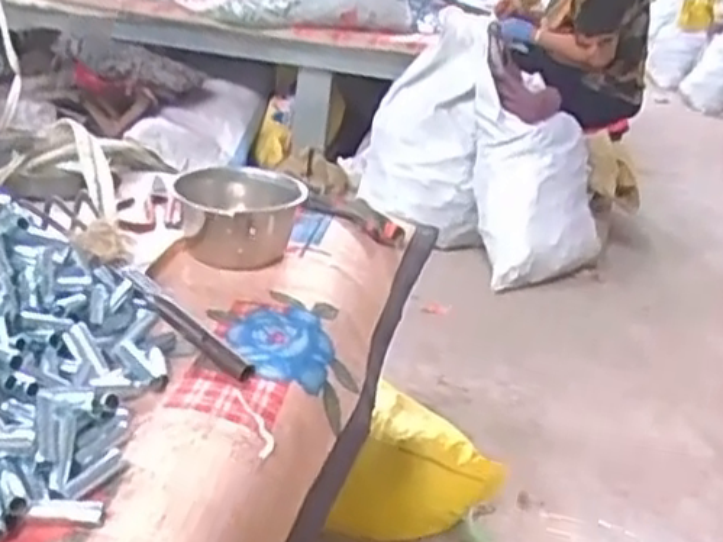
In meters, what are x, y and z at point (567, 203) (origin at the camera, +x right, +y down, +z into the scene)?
(0.506, -0.166, 2.281)

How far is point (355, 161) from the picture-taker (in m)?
2.672

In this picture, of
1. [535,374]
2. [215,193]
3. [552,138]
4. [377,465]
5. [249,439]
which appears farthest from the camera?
[552,138]

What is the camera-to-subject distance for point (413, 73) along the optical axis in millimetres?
2313

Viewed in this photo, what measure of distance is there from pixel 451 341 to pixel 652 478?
57.6 centimetres

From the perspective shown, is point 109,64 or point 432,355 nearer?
point 432,355

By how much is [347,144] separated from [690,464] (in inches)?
55.89

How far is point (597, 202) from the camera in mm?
2525

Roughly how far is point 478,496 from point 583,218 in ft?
3.823

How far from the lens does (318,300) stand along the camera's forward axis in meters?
0.776

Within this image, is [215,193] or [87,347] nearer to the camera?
[87,347]

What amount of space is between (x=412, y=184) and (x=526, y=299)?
1.400 ft

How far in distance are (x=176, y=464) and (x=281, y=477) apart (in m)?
0.076

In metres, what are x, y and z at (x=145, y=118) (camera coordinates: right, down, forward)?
(-0.599, -0.424, 2.535)

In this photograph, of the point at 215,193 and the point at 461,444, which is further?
the point at 461,444

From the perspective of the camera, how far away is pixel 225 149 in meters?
2.469

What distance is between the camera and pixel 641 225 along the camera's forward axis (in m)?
2.666

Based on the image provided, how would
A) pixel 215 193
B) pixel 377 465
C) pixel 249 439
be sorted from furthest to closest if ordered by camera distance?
pixel 377 465 > pixel 215 193 > pixel 249 439

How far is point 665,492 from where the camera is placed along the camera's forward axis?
1.464 metres

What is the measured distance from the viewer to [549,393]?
1.767m

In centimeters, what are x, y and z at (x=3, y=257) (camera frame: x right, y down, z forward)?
(-24.8, -1.0, 63.0)

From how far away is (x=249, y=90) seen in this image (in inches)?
94.47

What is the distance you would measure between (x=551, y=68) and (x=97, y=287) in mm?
2256
